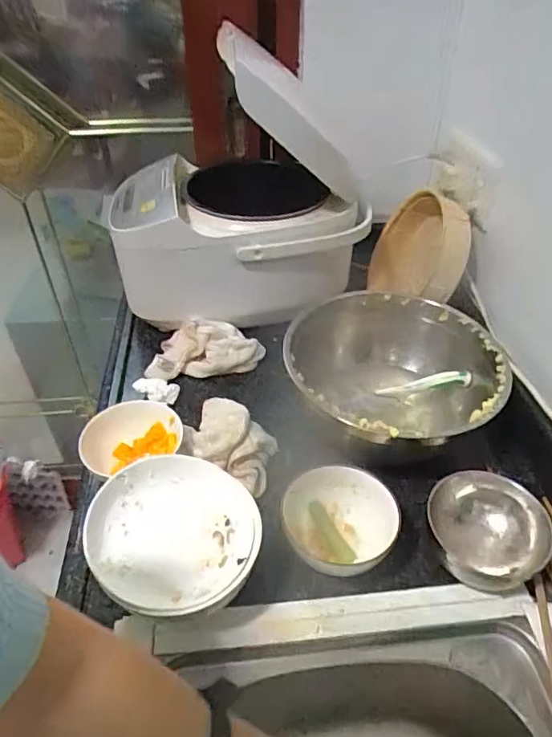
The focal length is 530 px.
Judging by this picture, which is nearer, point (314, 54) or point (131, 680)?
point (131, 680)

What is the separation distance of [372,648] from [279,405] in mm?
317

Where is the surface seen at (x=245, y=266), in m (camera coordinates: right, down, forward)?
(-0.042, -0.141, 0.729)

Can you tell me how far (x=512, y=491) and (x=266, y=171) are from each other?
0.589 m

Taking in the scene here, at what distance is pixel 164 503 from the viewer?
51.1cm

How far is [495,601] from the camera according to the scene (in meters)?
0.502

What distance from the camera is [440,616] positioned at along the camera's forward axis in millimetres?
496

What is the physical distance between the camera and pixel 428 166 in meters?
0.857

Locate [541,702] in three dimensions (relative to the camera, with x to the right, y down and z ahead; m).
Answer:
(0.224, 0.281, 0.445)

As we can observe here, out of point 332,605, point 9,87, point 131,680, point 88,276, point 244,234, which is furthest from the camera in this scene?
point 88,276

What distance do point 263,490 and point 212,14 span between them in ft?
2.178

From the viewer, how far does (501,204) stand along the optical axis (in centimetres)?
69.6

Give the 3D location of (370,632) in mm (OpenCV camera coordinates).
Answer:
(87, 244, 487)

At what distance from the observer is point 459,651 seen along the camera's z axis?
0.482 metres

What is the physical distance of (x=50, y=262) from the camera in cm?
113.4

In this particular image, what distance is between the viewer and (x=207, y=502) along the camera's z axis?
51.5 centimetres

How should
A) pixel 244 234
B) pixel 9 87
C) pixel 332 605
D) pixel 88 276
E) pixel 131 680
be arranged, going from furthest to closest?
pixel 88 276, pixel 9 87, pixel 244 234, pixel 332 605, pixel 131 680

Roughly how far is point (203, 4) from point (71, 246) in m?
0.616

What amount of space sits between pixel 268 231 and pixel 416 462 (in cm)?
34.6

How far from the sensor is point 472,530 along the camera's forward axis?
1.769 ft

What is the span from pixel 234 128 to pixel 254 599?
705mm

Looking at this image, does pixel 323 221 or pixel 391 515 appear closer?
pixel 391 515

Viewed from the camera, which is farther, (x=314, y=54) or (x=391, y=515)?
(x=314, y=54)
